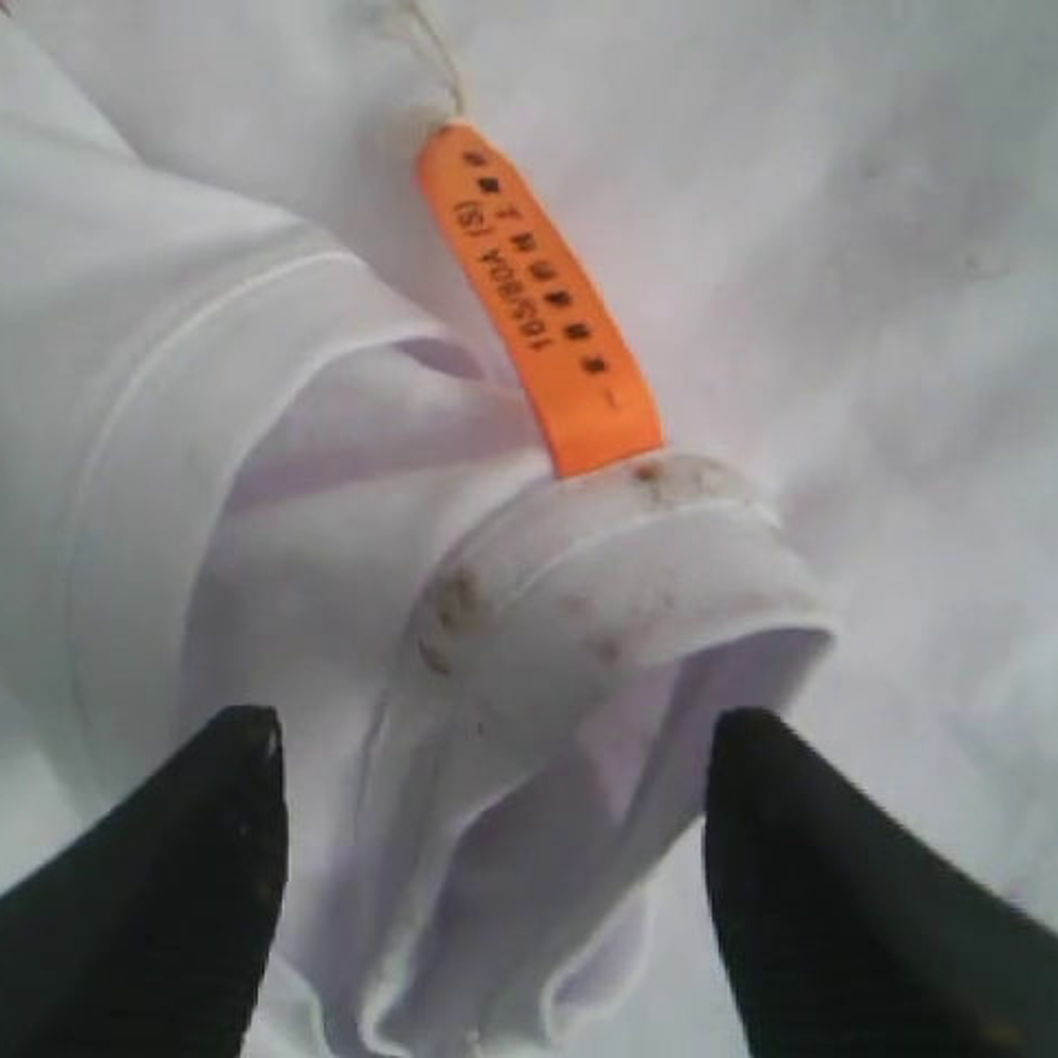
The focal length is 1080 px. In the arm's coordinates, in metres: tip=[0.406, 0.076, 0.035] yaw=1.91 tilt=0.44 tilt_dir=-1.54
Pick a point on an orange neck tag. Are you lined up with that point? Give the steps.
Orange neck tag: at (534, 318)
Spot straight below the gripper: (617, 636)
Gap right in the image ≈ -0.004 m
Gap up in the image ≈ 0.048 m
Image right, in the arm's axes = (cos(yaw), sin(yaw)) = (cos(1.91), sin(1.91)) = (-0.333, 0.943)
Image up, in the arm's axes = (-sin(yaw), cos(yaw)) = (-0.943, -0.333)
Move = gap right × image right + gap up × image up = -0.004 × (-0.333, 0.943) + 0.048 × (-0.943, -0.333) = (-0.044, -0.020) m
New position = tip + move = (0.406, 0.076) + (-0.044, -0.020) = (0.362, 0.056) m
Length of the move = √((-0.044)² + (-0.020)²) = 0.048 m
Lined up (within 0.02 m)? 0.048 ≥ 0.02, so no
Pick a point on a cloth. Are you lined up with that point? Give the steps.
Cloth: at (887, 236)
Spot straight below the gripper: (617, 636)
Gap right in the image ≈ 0.032 m
Gap up in the image ≈ 0.059 m
Image right, in the arm's axes = (cos(yaw), sin(yaw)) = (cos(1.91), sin(1.91)) = (-0.333, 0.943)
Image up, in the arm's axes = (-sin(yaw), cos(yaw)) = (-0.943, -0.333)
Move = gap right × image right + gap up × image up = 0.032 × (-0.333, 0.943) + 0.059 × (-0.943, -0.333) = (-0.066, 0.011) m
New position = tip + move = (0.406, 0.076) + (-0.066, 0.011) = (0.340, 0.087) m
Length of the move = √((-0.066)² + 0.011²) = 0.067 m
Lined up (within 0.02 m)? 0.067 ≥ 0.02, so no
